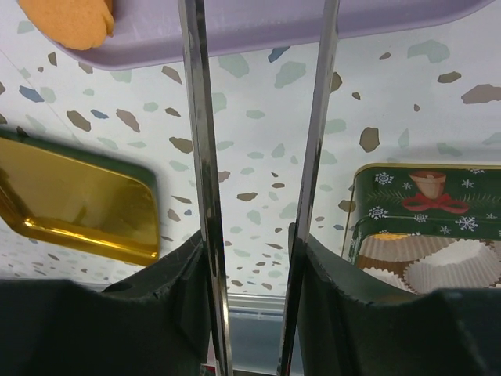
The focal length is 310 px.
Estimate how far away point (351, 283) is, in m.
0.08
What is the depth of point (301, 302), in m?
0.10
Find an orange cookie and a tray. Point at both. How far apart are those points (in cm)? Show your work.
Orange cookie: pixel (79, 23), depth ~ 14.6 cm
Tray: pixel (146, 39), depth ~ 16.2 cm
Gap in the image plane ~ 2.7 cm
Depth gap = 16.2 - 14.6 = 1.6 cm
Total distance = sqrt(gap in the image plane**2 + depth gap**2) = sqrt(2.7**2 + 1.6**2) = 3.1 cm
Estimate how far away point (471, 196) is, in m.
0.18
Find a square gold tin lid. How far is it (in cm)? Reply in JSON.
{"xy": [68, 197], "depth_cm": 30.7}
